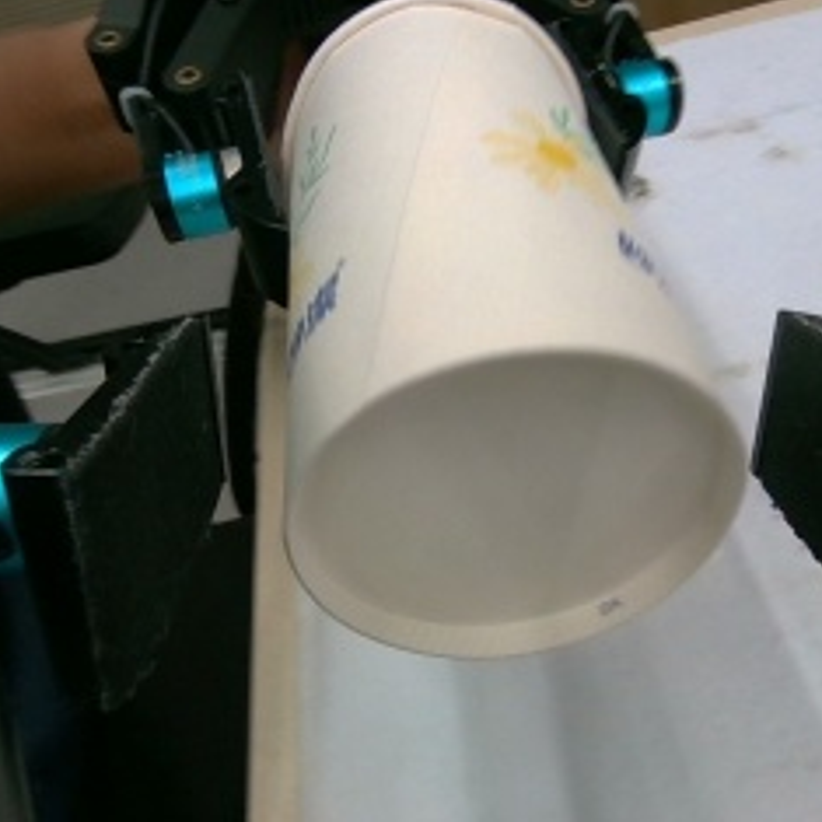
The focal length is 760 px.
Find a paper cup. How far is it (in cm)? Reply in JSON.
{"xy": [515, 456], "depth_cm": 7.6}
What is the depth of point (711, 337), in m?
0.276
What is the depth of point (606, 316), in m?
0.072
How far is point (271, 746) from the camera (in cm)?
19.3
